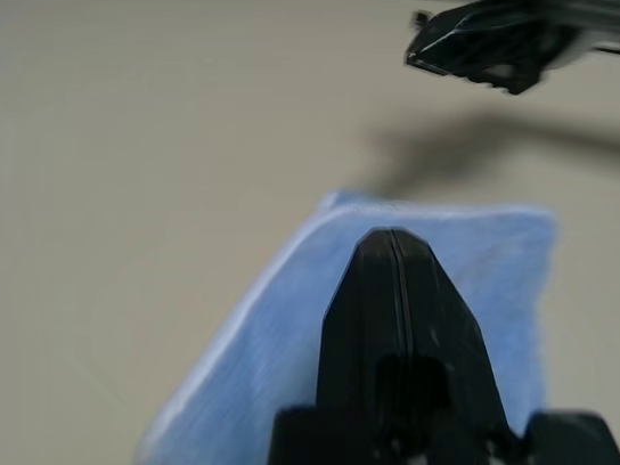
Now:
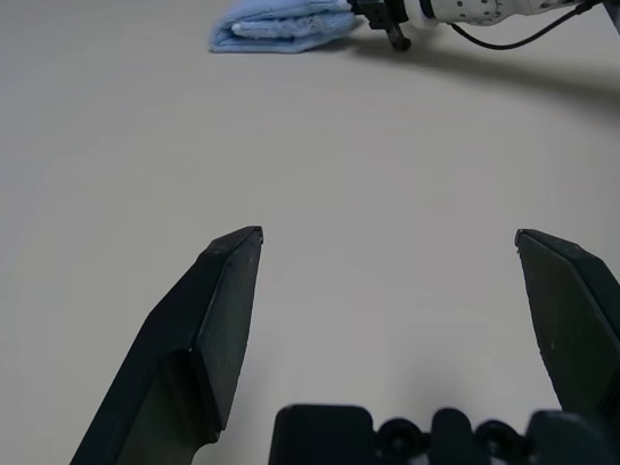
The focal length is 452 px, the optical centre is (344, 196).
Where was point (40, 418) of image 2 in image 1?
out of view
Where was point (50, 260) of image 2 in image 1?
[97, 285]
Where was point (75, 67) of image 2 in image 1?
[135, 34]
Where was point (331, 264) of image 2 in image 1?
hidden
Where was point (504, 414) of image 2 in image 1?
out of view
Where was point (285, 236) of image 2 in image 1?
hidden
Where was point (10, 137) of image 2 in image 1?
[61, 112]
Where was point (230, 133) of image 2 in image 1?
[312, 139]
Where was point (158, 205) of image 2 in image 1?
[228, 226]
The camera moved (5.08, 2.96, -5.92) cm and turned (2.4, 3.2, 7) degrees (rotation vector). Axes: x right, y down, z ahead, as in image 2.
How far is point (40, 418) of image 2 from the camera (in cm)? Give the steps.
Match in image 1: out of view, so can't triangulate
Estimated depth: about 19.3 cm
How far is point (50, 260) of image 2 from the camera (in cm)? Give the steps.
Match in image 1: (97, 285)
Lens distortion: small
With the camera's turn undone = (97, 285) rotated by (-2.4, -3.2, -7) degrees = (75, 340)
Parallax in y = 340 - 260 = 80 px
Pixels from centre = 340 - 196 = 144 px
Depth = (focal length * move down - pixels from centre * move ahead) / parallax = (452 * 2.96 - 144 * (-5.92)) / 80 = (1337.92 - (-852.48)) / 80 = 2190.4 / 80 = 27.4 cm
